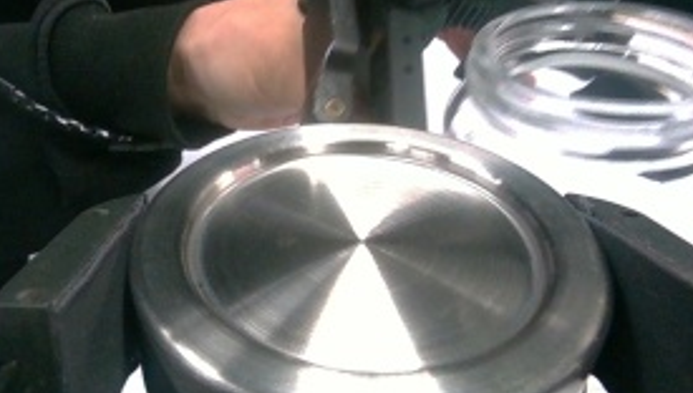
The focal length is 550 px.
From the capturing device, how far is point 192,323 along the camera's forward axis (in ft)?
0.225

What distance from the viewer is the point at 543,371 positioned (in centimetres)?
6.7

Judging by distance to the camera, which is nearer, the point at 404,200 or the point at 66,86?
the point at 404,200

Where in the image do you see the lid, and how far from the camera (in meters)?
(364, 260), 0.082 meters

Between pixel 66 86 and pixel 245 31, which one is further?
pixel 66 86

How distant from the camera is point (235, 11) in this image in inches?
8.83

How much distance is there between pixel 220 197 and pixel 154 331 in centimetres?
2.8

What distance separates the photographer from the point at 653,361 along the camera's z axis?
0.261 feet

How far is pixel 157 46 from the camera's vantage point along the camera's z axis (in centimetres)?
23.5

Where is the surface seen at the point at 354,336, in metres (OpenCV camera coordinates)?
(0.001, 0.018, 0.071)

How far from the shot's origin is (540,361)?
0.068 metres

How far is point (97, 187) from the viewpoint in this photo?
0.273 meters

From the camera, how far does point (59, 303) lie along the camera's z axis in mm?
62

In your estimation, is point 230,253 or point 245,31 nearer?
point 230,253

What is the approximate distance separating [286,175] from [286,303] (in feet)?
0.092

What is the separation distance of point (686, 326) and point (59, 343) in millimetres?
78

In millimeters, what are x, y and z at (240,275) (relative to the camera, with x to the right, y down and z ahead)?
(-15, 11, 78)

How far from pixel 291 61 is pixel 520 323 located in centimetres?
15.8

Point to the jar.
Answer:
(611, 71)
